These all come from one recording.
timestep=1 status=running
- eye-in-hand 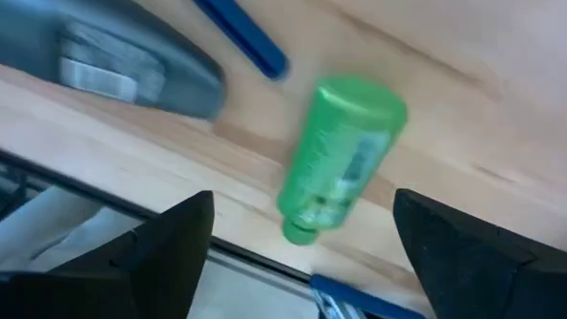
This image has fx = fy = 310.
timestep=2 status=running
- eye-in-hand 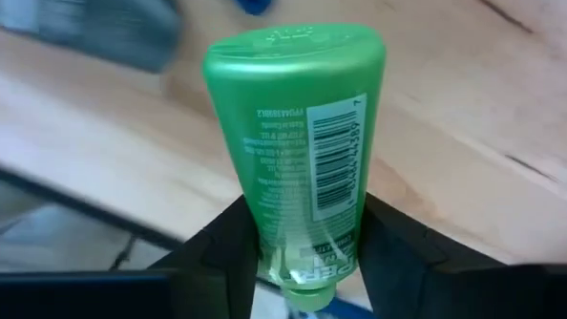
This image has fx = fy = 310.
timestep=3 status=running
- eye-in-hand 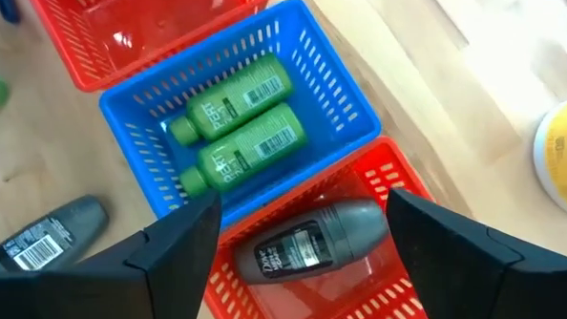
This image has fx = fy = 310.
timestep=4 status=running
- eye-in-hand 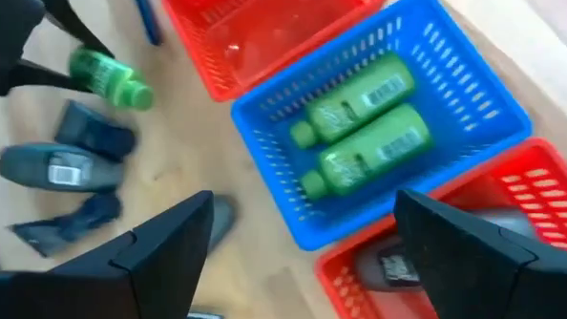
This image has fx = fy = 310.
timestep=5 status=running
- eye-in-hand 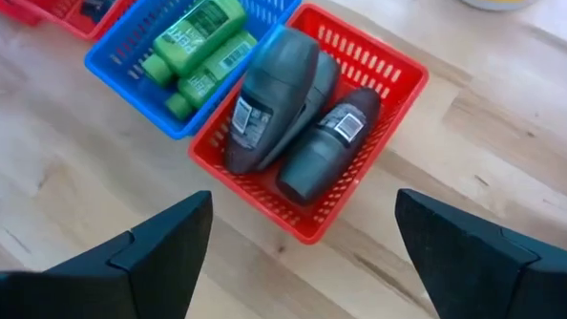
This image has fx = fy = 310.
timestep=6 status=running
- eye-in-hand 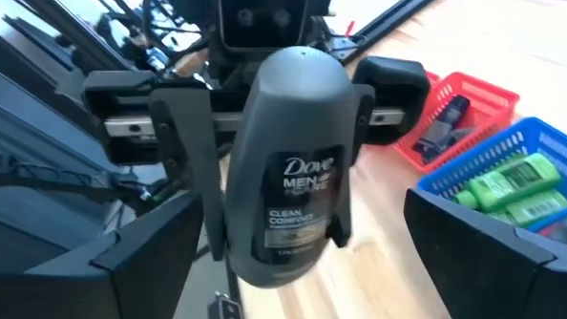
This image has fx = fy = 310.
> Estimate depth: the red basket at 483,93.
432 millimeters
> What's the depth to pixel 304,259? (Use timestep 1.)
236 millimeters
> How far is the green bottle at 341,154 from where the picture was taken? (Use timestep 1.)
133 millimeters
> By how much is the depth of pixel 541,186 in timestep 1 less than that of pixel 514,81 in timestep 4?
80 millimeters
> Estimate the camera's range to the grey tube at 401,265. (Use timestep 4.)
203 millimeters
